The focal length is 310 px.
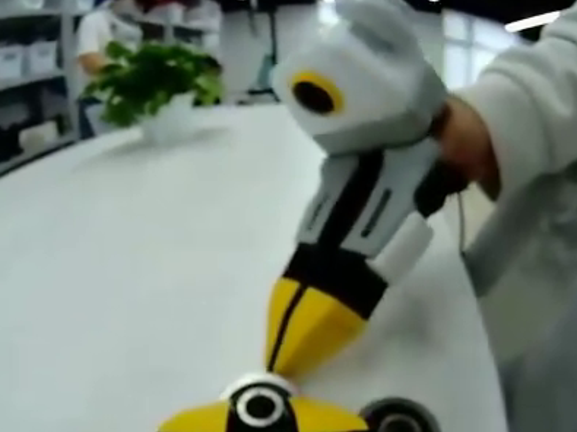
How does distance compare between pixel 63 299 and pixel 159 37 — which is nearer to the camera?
pixel 63 299

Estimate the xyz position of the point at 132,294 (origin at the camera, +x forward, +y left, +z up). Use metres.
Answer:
(0.209, 0.118, -0.057)

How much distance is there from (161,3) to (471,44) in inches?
174.28

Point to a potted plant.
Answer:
[152,72]

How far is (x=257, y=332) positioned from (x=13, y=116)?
2.894m

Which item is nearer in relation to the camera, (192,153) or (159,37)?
(192,153)

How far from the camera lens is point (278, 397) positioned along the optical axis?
0.116 metres

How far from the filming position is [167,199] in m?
0.386

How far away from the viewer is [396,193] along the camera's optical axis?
135 mm

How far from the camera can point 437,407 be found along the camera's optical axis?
0.127m

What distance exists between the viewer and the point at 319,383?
14.6 cm

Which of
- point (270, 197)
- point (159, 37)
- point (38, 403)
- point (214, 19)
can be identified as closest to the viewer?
point (38, 403)

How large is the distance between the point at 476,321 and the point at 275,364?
15.2 centimetres

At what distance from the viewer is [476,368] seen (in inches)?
5.81

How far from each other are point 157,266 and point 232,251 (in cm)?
6.7

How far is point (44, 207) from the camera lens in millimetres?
393

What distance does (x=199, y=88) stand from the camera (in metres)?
0.696

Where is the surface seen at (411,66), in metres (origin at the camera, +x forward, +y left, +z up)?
(0.119, -0.055, 0.068)
